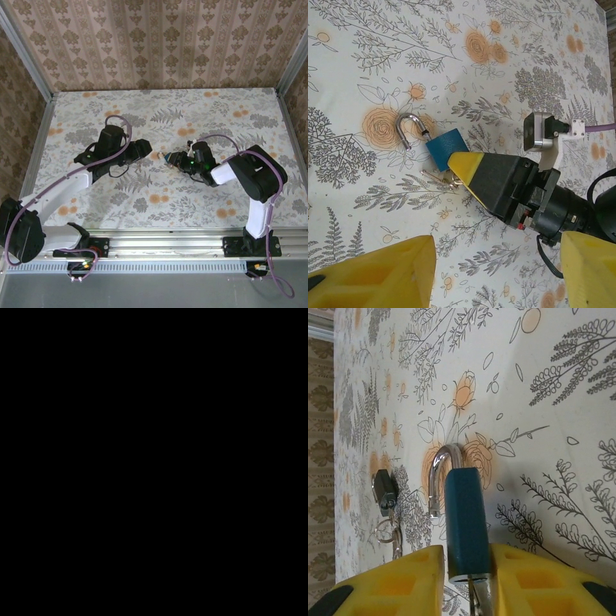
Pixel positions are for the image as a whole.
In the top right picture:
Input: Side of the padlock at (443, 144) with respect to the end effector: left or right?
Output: I'd say left.
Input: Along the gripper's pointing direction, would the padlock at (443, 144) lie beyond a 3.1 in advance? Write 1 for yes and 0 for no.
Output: 1
